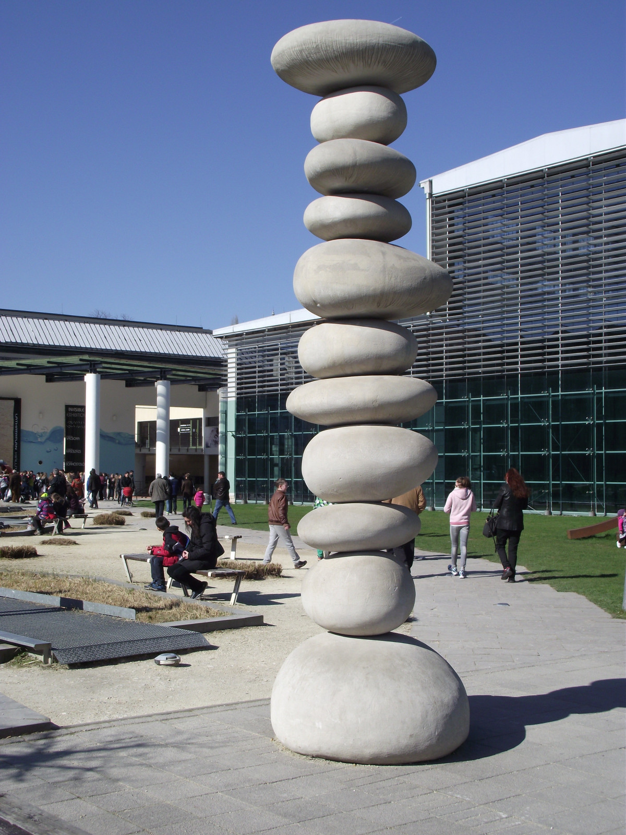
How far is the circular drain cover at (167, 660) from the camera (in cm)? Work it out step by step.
Endpoints: (154, 659), (180, 659)
Physical size ≈ 23.8 cm
Size in pixels = 180 − 154 = 26 px
Focal length ≈ 840 px
Depth = focal length × physical size ÷ size in pixels = 840 × 23.8 ÷ 26 = 768.9 cm
